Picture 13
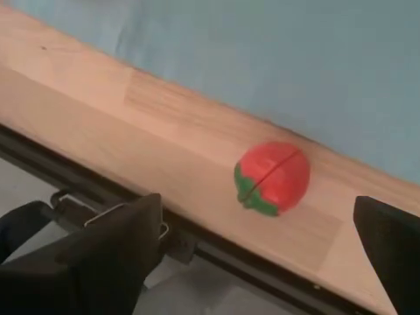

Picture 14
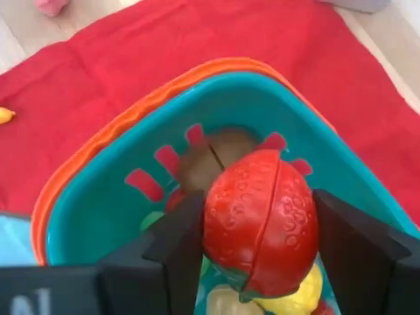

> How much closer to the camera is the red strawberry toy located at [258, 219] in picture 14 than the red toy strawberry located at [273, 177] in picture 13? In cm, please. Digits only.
7.2
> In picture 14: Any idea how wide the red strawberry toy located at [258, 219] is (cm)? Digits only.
4.1
